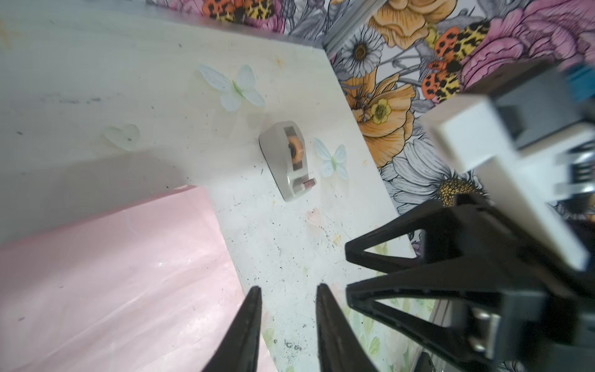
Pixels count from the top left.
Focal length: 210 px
### What depth does the camera see the paper at x=112, y=273 at?
about 14.7cm

### So which is further, the point at x=446, y=15 or the small grey tape dispenser at x=288, y=161?
the point at x=446, y=15

### How far off is the small grey tape dispenser at x=288, y=161 from the paper at x=112, y=273?
about 23.8cm

### dist the point at x=218, y=244 to the point at x=527, y=14?
about 62.8cm

